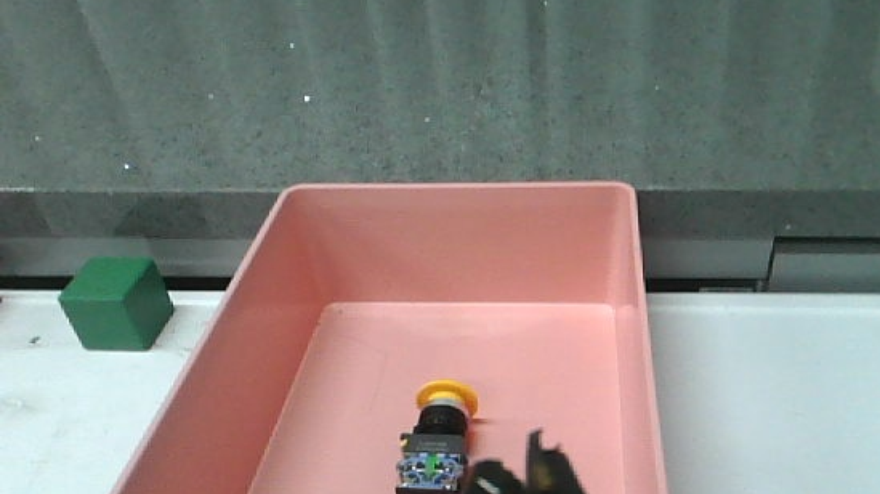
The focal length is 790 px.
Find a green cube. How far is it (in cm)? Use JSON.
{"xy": [116, 303], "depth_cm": 54.4}
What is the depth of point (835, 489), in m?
0.454
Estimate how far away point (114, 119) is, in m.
0.653
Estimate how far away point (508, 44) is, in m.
0.752
